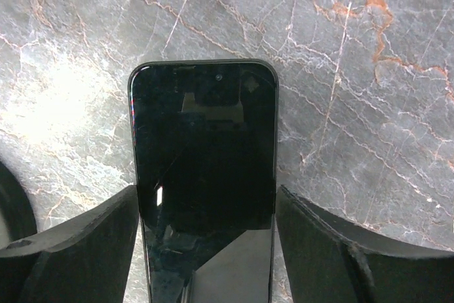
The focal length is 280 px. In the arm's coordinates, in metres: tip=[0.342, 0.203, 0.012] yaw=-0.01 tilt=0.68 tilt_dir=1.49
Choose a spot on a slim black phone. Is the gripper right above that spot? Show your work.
Slim black phone: at (202, 101)
Spot straight below the gripper: (207, 190)
Offset right in the picture ≈ -0.001 m
Offset up in the picture ≈ 0.046 m
Picture right, in the arm's axes = (cos(yaw), sin(yaw)) = (cos(-0.01), sin(-0.01)) = (1.000, -0.010)
Picture up, in the arm's axes = (-sin(yaw), cos(yaw)) = (0.010, 1.000)
Move = offset right × picture right + offset up × picture up = -0.001 × (1.000, -0.010) + 0.046 × (0.010, 1.000) = (-0.001, 0.046) m
Target = tip + move = (0.342, 0.203) + (-0.001, 0.046) = (0.341, 0.249) m
Distance to move = √((-0.001)² + 0.046²) = 0.046 m
Lined up (within 0.02 m)? 0.046 ≥ 0.02, so no
